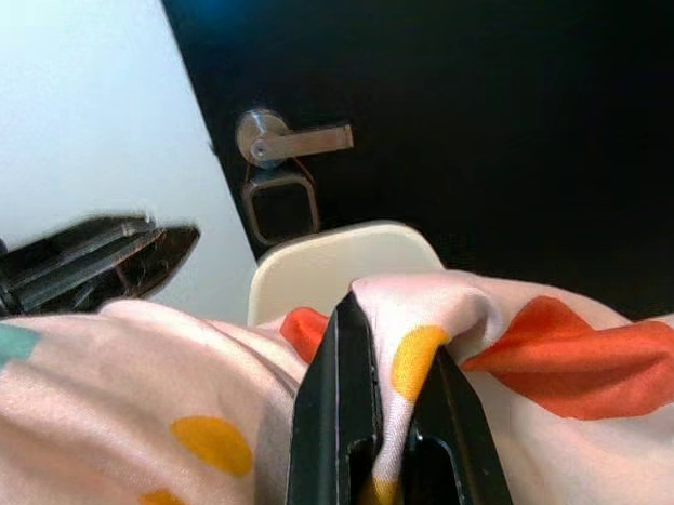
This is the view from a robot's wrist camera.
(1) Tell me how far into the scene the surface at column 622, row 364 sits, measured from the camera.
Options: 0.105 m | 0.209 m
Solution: 0.105 m
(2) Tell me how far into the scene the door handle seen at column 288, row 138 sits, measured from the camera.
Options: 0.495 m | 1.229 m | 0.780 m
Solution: 0.495 m
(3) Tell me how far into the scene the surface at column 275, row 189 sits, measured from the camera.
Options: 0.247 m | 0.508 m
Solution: 0.508 m
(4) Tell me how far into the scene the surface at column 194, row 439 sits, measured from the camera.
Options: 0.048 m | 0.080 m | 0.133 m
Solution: 0.080 m
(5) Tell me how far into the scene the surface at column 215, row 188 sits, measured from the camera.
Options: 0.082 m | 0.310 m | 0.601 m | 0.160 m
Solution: 0.601 m
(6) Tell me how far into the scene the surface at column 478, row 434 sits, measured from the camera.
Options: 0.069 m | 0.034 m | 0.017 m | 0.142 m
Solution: 0.069 m
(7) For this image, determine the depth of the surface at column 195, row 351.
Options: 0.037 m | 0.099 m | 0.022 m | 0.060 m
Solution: 0.099 m
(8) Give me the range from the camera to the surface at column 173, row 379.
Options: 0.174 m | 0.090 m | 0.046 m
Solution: 0.090 m
